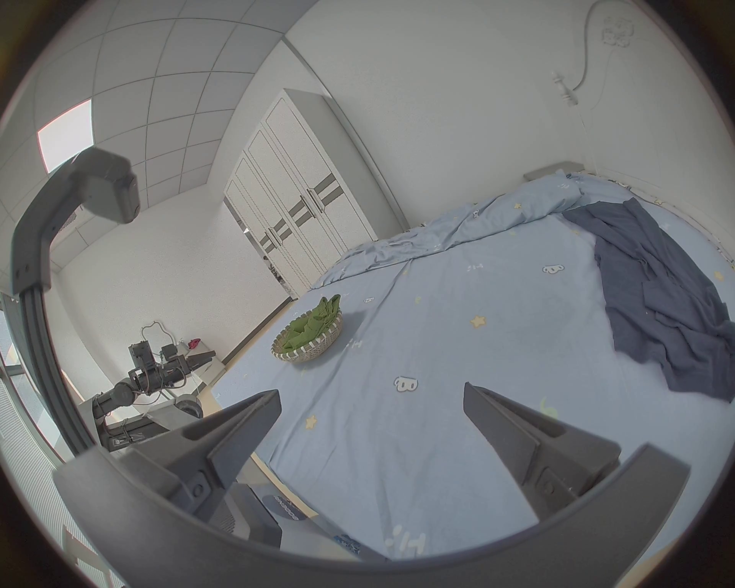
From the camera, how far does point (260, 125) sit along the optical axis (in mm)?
1301

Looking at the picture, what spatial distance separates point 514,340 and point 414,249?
0.68 meters

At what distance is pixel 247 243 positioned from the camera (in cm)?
335.3

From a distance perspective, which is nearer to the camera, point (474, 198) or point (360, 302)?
point (360, 302)

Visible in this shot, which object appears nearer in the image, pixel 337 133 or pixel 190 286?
pixel 337 133

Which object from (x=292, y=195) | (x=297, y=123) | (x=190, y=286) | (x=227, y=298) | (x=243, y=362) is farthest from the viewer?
(x=227, y=298)

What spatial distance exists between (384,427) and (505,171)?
184.3cm

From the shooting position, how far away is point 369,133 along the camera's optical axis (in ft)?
4.90

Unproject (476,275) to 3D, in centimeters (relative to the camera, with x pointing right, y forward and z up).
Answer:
(31.5, 52.1, 5.7)

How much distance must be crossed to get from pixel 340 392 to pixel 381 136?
195.3 centimetres

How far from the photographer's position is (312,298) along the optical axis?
1254 mm

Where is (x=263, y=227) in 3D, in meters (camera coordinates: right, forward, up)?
(-1.217, 2.121, 0.792)

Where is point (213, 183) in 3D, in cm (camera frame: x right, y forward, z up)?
(-284.2, 280.4, 207.5)

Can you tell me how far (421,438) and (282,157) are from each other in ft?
6.66

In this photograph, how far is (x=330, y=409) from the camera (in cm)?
39.2

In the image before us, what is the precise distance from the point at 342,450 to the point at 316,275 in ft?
6.74

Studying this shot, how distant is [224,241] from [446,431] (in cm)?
403.9

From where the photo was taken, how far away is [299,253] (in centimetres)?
210.9

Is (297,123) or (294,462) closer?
(294,462)

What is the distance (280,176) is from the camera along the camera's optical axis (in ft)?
5.18

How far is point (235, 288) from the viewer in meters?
3.08

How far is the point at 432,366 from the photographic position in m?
0.36

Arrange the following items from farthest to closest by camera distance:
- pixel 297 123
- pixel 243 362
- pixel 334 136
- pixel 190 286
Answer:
1. pixel 190 286
2. pixel 334 136
3. pixel 297 123
4. pixel 243 362
